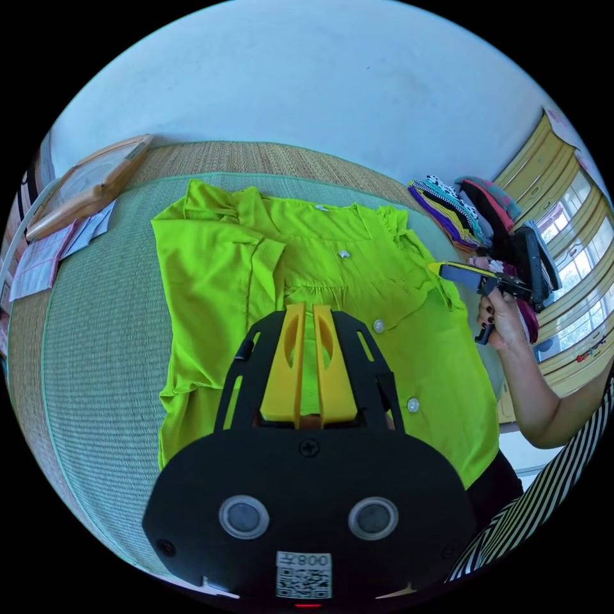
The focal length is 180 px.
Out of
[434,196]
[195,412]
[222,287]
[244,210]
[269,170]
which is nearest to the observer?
[195,412]

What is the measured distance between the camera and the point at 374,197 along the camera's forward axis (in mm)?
518

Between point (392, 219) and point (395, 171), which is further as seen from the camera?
point (395, 171)

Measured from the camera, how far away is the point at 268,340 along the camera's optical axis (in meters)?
0.092

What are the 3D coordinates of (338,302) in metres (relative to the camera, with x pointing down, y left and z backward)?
(-0.015, -0.044, -0.272)

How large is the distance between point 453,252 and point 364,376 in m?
0.865

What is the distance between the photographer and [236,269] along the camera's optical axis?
0.224 metres

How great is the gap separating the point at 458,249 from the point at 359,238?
70.9 cm

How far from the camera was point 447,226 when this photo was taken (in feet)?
2.152

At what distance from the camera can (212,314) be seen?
19.3cm

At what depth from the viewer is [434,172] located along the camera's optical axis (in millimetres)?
715

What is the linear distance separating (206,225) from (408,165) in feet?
3.437

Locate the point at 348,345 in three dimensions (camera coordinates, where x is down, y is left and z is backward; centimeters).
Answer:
(1.7, -2.0, -9.0)

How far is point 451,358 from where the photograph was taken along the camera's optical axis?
31.6cm

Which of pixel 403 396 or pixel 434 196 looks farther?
pixel 434 196

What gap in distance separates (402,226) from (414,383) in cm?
40.2

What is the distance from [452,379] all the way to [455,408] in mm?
62

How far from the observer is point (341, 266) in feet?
1.008

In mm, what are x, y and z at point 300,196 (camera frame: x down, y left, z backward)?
(-271, 21, -373)

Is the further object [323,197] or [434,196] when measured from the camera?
[434,196]

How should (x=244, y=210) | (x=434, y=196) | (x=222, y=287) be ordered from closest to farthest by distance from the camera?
1. (x=222, y=287)
2. (x=244, y=210)
3. (x=434, y=196)

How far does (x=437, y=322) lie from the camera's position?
345mm

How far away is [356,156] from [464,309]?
2.530 feet
